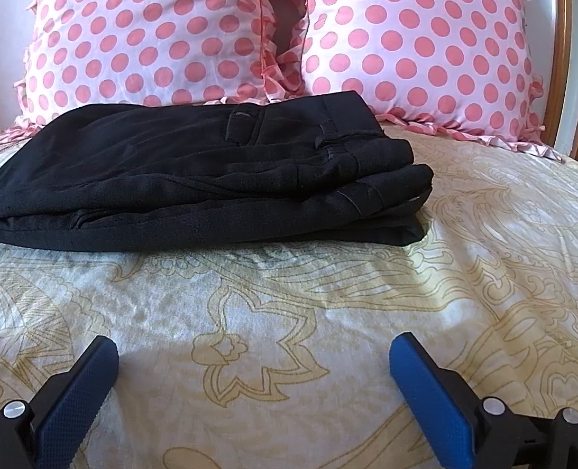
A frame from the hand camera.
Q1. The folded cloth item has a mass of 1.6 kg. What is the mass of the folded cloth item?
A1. 1.6 kg

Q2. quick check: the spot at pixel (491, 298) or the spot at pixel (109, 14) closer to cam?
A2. The spot at pixel (491, 298).

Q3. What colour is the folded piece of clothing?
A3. Black

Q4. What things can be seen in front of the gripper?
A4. Folded clothing, polka-dot pillows, patterned bedding

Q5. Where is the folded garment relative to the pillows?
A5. The folded garment is lying in front of the pillows.

